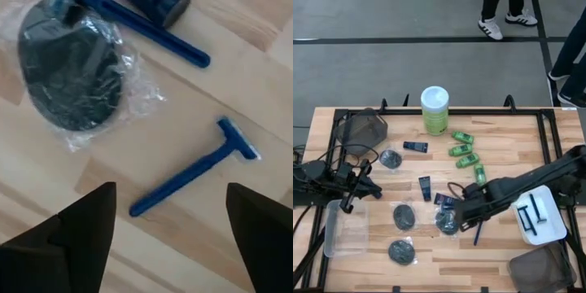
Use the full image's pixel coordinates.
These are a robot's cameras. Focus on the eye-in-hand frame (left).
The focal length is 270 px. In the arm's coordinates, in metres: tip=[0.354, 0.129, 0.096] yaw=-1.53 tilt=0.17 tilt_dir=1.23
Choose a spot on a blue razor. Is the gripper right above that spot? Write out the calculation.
Blue razor: at (191, 170)
Spot straight below the gripper: (182, 131)
Offset right in the image ≈ 0.009 m
Offset up in the image ≈ -0.029 m
Image right, in the arm's axes = (cos(yaw), sin(yaw)) = (cos(-1.53), sin(-1.53)) = (0.041, -0.999)
Image up, in the arm's axes = (-sin(yaw), cos(yaw)) = (0.999, 0.041)
Move = offset right × image right + offset up × image up = 0.009 × (0.041, -0.999) + (-0.029) × (0.999, 0.041) = (-0.029, -0.010) m
Goal = tip + move = (0.354, 0.129) + (-0.029, -0.010) = (0.325, 0.119) m
Distance to move = √((-0.029)² + (-0.010)²) = 0.031 m
Lined up (within 0.02 m)? 0.031 ≥ 0.02, so no
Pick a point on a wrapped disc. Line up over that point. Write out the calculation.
Wrapped disc: at (72, 73)
Spot straight below the gripper: (182, 131)
Offset right in the image ≈ -0.084 m
Offset up in the image ≈ 0.044 m
Image right, in the arm's axes = (cos(yaw), sin(yaw)) = (cos(-1.53), sin(-1.53)) = (0.041, -0.999)
Image up, in the arm's axes = (-sin(yaw), cos(yaw)) = (0.999, 0.041)
Move = offset right × image right + offset up × image up = -0.084 × (0.041, -0.999) + 0.044 × (0.999, 0.041) = (0.041, 0.086) m
Goal = tip + move = (0.354, 0.129) + (0.041, 0.086) = (0.395, 0.215) m
Distance to move = √(0.041² + 0.086²) = 0.095 m
Lined up before the move (within 0.02 m)? 0.095 ≥ 0.02, so no
